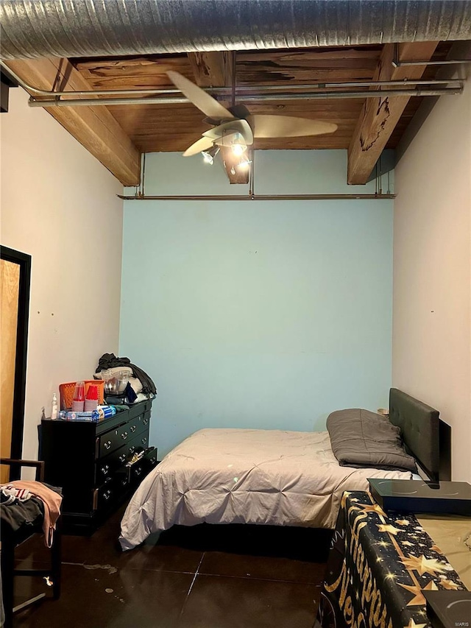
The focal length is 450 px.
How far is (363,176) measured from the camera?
454 cm

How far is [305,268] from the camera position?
4.78 m

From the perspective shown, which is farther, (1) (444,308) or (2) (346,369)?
(2) (346,369)

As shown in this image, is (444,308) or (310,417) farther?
(310,417)

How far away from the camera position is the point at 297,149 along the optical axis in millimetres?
4859

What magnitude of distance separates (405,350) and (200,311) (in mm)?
2095

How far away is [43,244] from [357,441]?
2763mm

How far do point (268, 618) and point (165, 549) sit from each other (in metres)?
0.95

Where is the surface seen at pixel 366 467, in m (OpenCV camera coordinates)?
(0.90, 1.05, 3.10)

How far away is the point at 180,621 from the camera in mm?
2330

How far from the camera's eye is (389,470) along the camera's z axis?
3094mm

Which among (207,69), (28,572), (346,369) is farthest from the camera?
(346,369)

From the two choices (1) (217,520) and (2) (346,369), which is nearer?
(1) (217,520)

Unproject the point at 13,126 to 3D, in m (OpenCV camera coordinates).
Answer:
(-1.45, -1.23, 2.97)

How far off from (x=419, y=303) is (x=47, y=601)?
3.24 metres

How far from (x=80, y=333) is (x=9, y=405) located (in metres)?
1.09

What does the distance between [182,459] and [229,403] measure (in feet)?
5.12

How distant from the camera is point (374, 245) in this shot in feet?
15.5

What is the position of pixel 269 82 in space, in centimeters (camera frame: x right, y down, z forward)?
(26, -179, 350)

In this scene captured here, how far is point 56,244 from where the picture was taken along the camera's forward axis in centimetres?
357

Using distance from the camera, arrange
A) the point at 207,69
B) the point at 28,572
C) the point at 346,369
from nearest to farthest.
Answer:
the point at 28,572 < the point at 207,69 < the point at 346,369

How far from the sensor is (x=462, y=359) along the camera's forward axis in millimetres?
2742

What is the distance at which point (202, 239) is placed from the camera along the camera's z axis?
4.91 m
